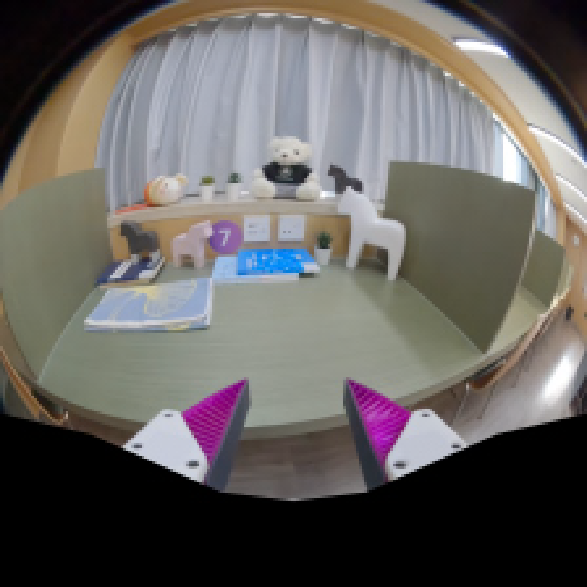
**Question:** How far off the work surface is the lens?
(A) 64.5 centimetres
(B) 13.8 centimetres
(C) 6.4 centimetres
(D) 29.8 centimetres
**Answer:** (D) 29.8 centimetres

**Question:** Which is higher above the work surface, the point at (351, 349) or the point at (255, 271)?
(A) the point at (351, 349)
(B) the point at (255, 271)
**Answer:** (B) the point at (255, 271)

